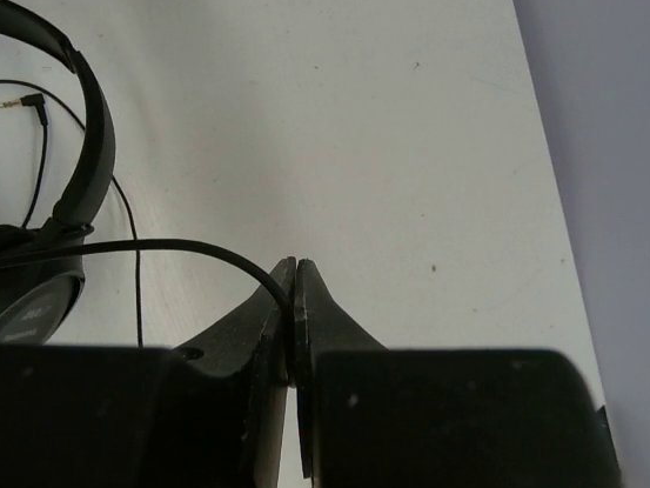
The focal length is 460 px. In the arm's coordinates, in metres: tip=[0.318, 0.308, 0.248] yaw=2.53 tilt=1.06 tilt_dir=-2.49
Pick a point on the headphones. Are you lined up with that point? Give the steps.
Headphones: at (13, 306)
Where the gripper would land, going straight down: (166, 265)
Gap right in the image ≈ -0.083 m
Gap up in the image ≈ -0.014 m
Image right, in the arm's axes = (cos(yaw), sin(yaw)) = (cos(2.53), sin(2.53)) = (-0.819, 0.574)
Image up, in the arm's axes = (-sin(yaw), cos(yaw)) = (-0.574, -0.819)
Move = gap right · image right + gap up · image up = -0.083 · (-0.819, 0.574) + (-0.014) · (-0.574, -0.819) = (0.076, -0.036) m
Target = tip + move = (0.318, 0.308) + (0.076, -0.036) = (0.394, 0.272) m
Length of the move = √(0.076² + (-0.036)²) = 0.084 m
Lined up (within 0.02 m)? 0.084 ≥ 0.02, so no
